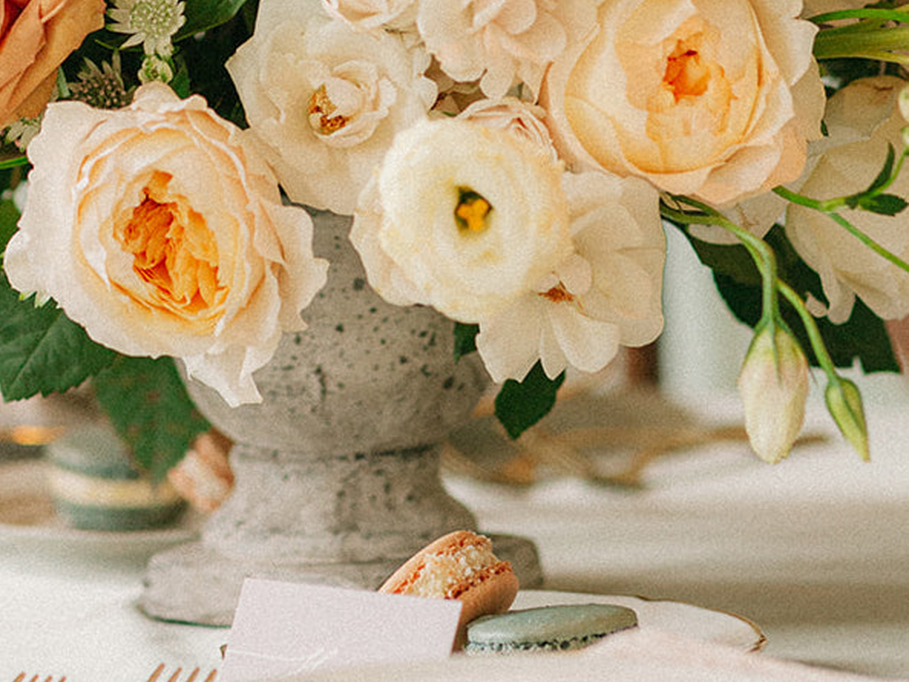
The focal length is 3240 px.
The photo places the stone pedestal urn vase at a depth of 1003 millimeters.
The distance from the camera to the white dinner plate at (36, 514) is 1151 millimeters.
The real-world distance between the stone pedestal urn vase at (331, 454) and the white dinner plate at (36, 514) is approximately 182 millimeters.
